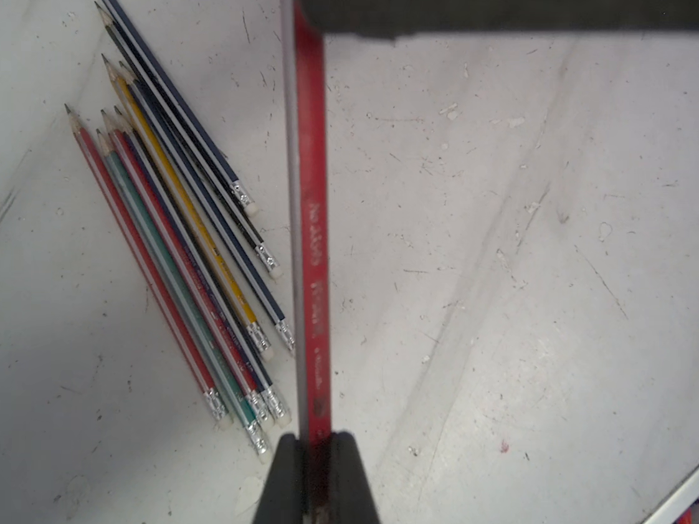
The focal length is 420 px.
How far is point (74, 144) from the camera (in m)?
0.238
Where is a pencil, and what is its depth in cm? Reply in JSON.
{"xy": [83, 138], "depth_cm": 23.4}
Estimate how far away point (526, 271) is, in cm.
22.7
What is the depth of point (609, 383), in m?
0.217
